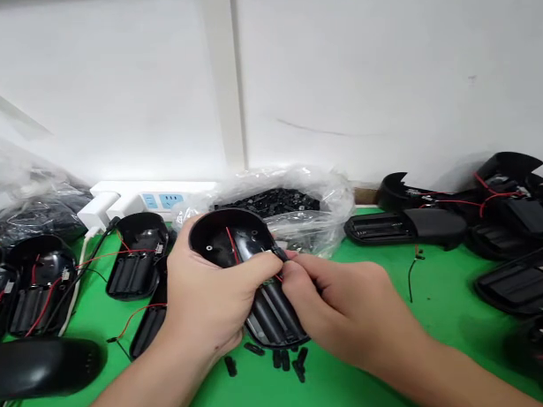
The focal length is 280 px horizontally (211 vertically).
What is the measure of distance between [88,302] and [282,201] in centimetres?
28.9

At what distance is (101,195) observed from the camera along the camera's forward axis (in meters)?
0.365

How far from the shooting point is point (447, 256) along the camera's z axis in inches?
13.93

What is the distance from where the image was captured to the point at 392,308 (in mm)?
183

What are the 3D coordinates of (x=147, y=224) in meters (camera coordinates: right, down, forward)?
(-0.162, 0.036, 0.343)

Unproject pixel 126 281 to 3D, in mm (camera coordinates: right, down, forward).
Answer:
(-156, 112, 274)

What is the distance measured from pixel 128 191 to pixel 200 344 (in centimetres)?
30.3

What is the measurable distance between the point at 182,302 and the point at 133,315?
4.56 inches

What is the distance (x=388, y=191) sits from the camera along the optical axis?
14.74 inches

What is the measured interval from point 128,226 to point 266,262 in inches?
9.02

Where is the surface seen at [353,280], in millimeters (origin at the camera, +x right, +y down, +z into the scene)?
(52, 66, 182)

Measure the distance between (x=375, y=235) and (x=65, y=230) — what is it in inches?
15.14

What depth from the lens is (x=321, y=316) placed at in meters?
0.169

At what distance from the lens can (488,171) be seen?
37.6cm

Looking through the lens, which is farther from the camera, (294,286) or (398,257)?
(398,257)

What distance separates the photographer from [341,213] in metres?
0.335

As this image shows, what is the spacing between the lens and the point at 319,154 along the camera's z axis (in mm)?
386

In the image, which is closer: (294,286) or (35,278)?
(294,286)

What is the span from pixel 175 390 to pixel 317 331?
0.103m

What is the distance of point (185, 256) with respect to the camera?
0.198 m
